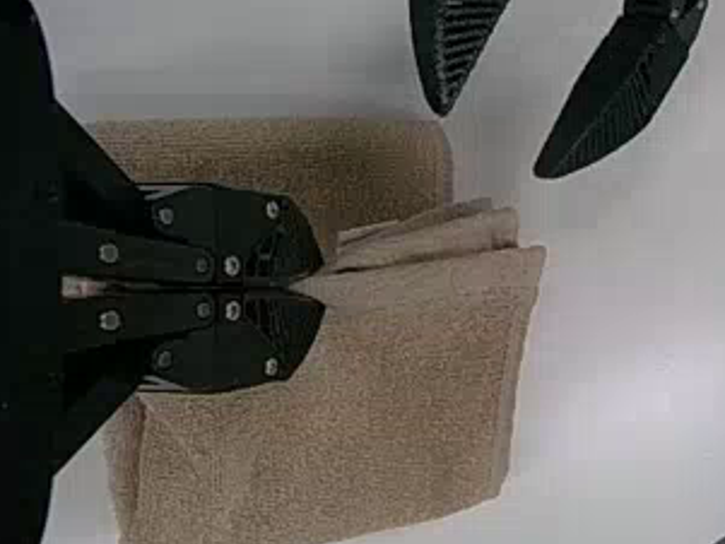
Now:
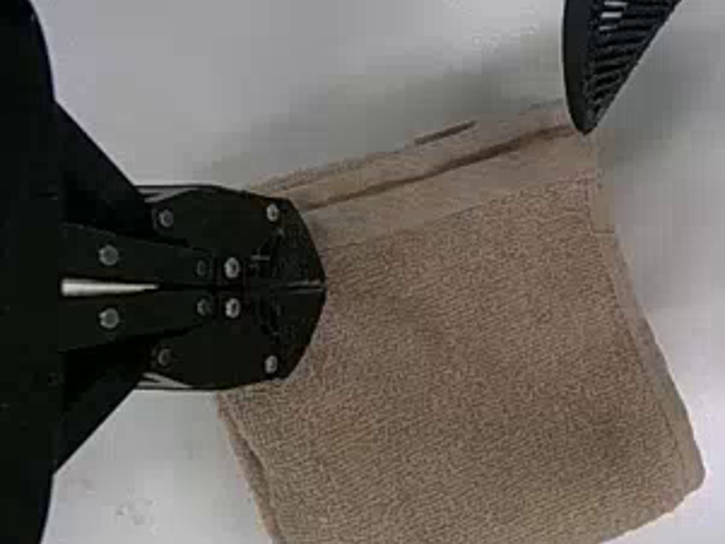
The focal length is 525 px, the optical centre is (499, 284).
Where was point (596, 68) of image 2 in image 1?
moved
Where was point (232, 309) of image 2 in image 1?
on the gripper
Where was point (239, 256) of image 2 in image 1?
on the gripper
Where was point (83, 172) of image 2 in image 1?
on the gripper
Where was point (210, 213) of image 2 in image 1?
on the gripper
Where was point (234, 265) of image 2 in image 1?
on the gripper
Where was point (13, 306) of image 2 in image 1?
on the gripper
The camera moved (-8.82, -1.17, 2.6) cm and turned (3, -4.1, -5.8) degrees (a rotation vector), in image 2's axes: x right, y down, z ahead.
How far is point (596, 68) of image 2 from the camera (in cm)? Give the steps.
In image 1: it moved, so can't triangulate
Depth by eye ≈ 16.6 cm
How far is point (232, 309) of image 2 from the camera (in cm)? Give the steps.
In image 1: it moves with the camera, so can't triangulate
Depth by eye ≈ 15.0 cm
